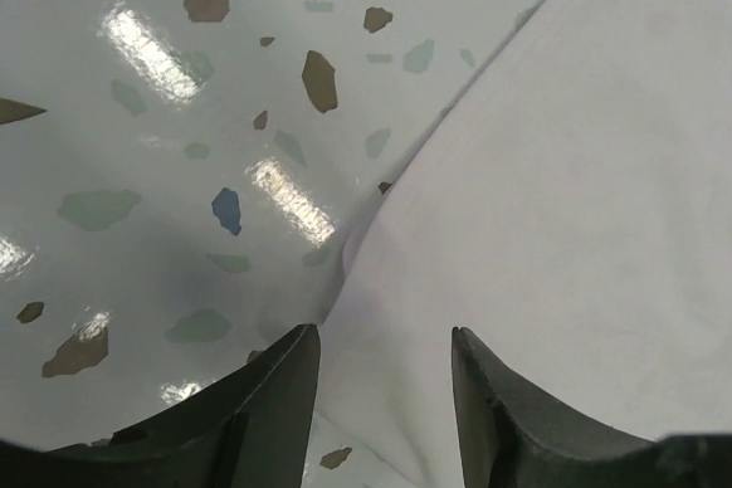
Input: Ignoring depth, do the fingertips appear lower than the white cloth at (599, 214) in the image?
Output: yes
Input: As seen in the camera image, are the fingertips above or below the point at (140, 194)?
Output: below
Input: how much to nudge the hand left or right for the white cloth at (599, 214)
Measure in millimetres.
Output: right by 105
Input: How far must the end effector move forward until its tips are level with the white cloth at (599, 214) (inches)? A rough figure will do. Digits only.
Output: 4
